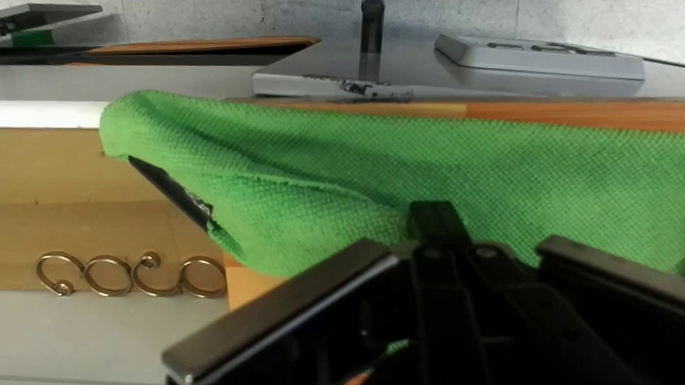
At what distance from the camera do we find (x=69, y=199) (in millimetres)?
327

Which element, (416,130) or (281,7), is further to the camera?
(281,7)

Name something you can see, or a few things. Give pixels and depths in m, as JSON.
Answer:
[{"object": "wooden tabletop", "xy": [625, 116], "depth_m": 0.176}, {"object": "black handle", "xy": [372, 24], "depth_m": 0.324}, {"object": "green towel", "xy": [528, 171], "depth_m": 0.180}]

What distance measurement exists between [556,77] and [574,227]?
0.377 ft

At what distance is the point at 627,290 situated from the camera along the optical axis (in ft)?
0.352

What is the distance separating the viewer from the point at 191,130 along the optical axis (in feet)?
0.647

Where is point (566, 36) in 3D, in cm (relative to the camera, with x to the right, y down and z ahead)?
(32.3, -22.4, 66.2)

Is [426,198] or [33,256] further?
[33,256]

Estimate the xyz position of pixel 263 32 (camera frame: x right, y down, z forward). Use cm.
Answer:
(-12.2, -24.8, 73.0)

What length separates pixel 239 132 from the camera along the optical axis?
0.635 ft

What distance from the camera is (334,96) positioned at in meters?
0.205

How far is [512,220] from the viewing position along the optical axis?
0.187 m

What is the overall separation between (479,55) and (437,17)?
43.9cm

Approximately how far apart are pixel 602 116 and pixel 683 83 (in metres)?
0.096

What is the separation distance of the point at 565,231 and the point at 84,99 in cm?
22.2

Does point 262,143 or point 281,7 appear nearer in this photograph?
point 262,143

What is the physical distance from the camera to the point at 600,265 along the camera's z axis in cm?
11.8

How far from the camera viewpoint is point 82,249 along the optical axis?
13.71 inches
